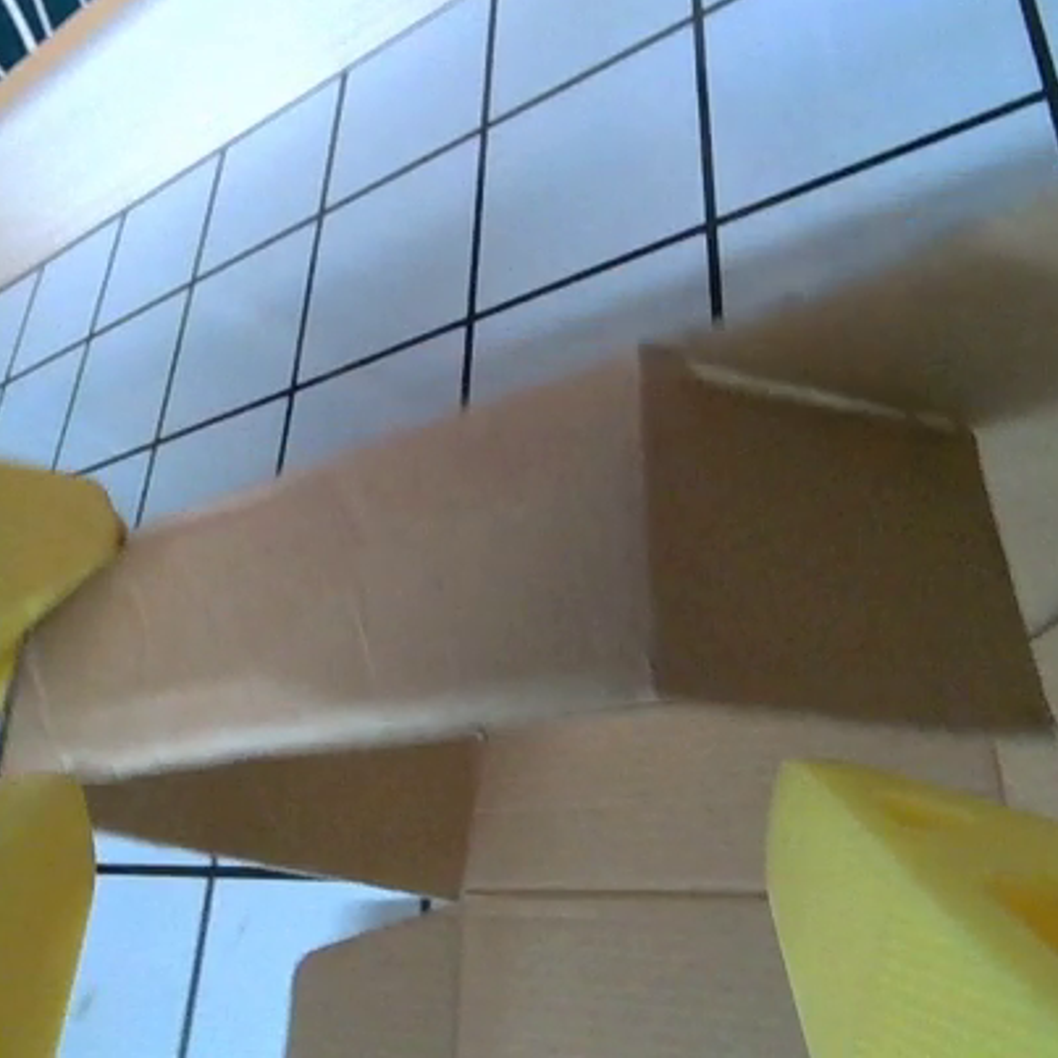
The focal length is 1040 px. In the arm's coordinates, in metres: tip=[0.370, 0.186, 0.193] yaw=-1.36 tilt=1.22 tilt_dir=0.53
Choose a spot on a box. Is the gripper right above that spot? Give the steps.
Box: pixel (526, 710)
Spot straight below the gripper: (1015, 1018)
Offset right in the image ≈ -0.008 m
Offset up in the image ≈ 0.021 m
Image right, in the arm's axes = (cos(yaw), sin(yaw)) = (cos(-1.36), sin(-1.36)) = (0.209, -0.978)
Image up, in the arm's axes = (-sin(yaw), cos(yaw)) = (0.978, 0.209)
Move = offset right · image right + offset up · image up = -0.008 · (0.209, -0.978) + 0.021 · (0.978, 0.209) = (0.019, 0.012) m
Target = tip + move = (0.370, 0.186) + (0.019, 0.012) = (0.389, 0.198) m
Length of the move = √(0.019² + 0.012²) = 0.022 m
Lined up (within 0.02 m)? 0.022 ≥ 0.02, so no
